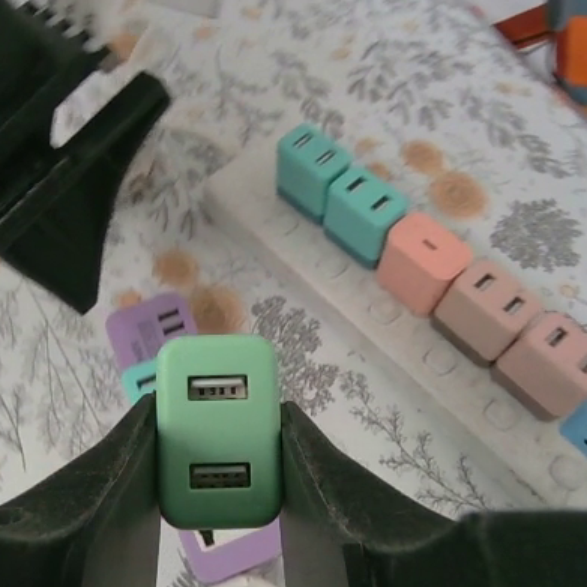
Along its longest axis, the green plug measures 3.9 centimeters.
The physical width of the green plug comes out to 2.5 centimeters.
